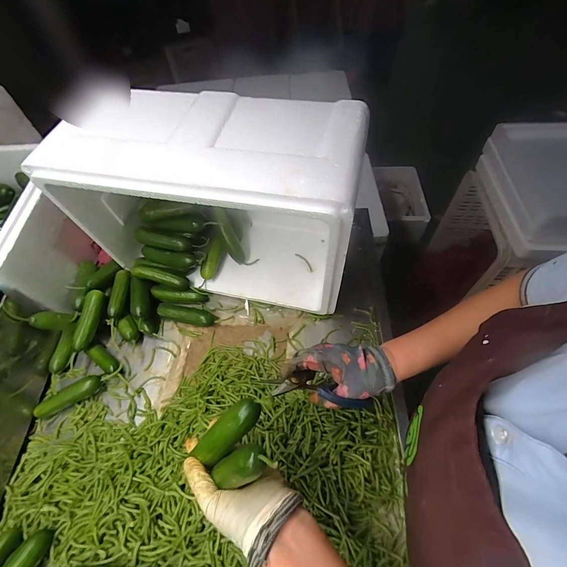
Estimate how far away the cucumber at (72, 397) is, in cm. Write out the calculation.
Opposite edges: (32, 414), (102, 380)
Physical size ≈ 12.9 cm
Size in the image = √((102 - 32)² + (414 - 380)²) = 78 px
Focal length ≈ 300 px
Depth = focal length · physical size / size in the image = 300 · 12.9 / 78 = 49.6 cm
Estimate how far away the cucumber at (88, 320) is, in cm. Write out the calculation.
Opposite edges: (99, 290), (79, 351)
Physical size ≈ 11.5 cm
Size in the image = √((99 - 79)² + (351 - 290)²) = 64 px
Depth = focal length · physical size / size in the image = 300 · 11.5 / 64 = 53.9 cm
